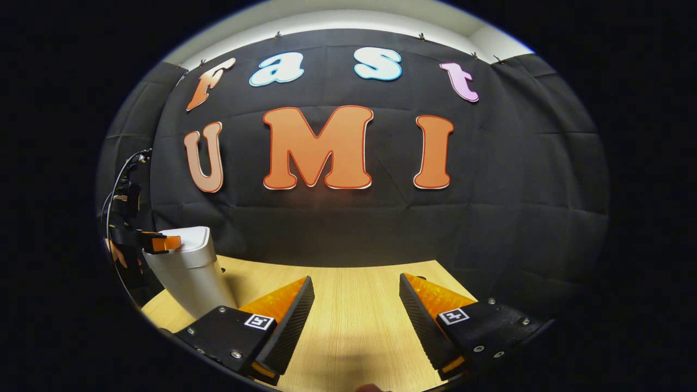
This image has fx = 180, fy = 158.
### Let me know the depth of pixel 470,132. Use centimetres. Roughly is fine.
50 cm

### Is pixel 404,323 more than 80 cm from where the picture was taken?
no

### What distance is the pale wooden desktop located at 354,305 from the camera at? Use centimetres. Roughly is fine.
45 cm

